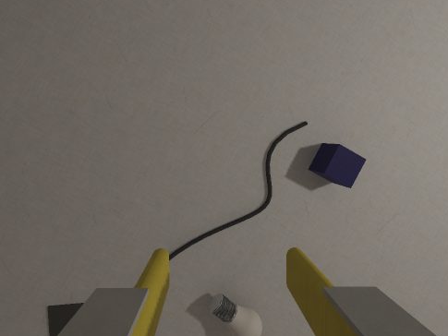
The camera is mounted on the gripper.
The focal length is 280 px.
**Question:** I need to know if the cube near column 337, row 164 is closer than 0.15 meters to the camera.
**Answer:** no

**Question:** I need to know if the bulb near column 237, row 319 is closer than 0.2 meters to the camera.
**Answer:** no

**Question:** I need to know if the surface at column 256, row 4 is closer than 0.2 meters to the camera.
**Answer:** no

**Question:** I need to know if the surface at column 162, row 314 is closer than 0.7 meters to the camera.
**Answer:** yes

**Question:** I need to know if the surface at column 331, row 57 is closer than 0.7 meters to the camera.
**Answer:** yes

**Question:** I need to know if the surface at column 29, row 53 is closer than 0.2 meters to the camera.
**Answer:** no

